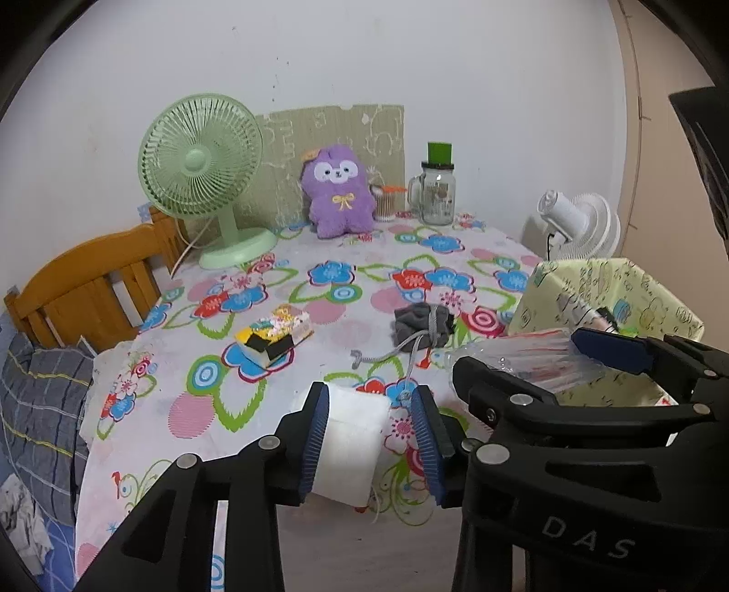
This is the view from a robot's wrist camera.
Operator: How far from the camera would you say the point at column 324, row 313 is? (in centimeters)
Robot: 34.4 centimeters.
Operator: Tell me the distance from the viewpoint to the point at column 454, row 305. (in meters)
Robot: 0.344 meters.
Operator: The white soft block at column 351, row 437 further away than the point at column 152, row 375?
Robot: Nope.
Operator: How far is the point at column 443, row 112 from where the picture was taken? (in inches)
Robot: 21.9 inches.
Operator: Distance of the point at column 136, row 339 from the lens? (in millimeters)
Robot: 315 millimeters.
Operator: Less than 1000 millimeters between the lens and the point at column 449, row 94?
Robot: Yep.
